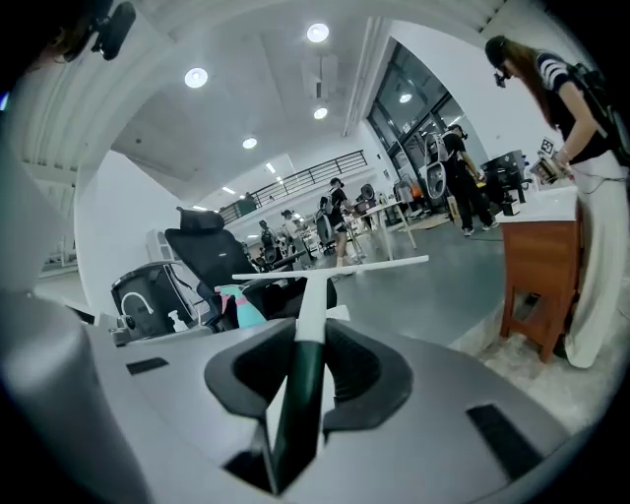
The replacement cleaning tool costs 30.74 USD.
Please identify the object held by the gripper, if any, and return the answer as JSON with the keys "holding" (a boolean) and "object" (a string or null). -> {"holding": true, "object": "T-shaped tool resembling a squeegee, with a dark green and white handle"}
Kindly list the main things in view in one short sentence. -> In view are a gripper with a T-shaped tool, a black office chair, a spray bottle, a wooden cabinet, tables, several people and ceiling lights.
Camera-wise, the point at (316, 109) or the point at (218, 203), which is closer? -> the point at (316, 109)
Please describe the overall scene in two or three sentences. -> The photo shows a spacious indoor workspace with white walls, round ceiling lights and a railing along an upper level. Several people are standing around the room, some of them wearing equipment on their backs, and one person is at a wooden cabinet on the right. In the foreground, a gripper holds a T-shaped tool, with a black office chair and a spray bottle beyond it.
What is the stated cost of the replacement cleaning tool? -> 30.74 USD
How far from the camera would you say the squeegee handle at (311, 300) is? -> approximately 0.11 m
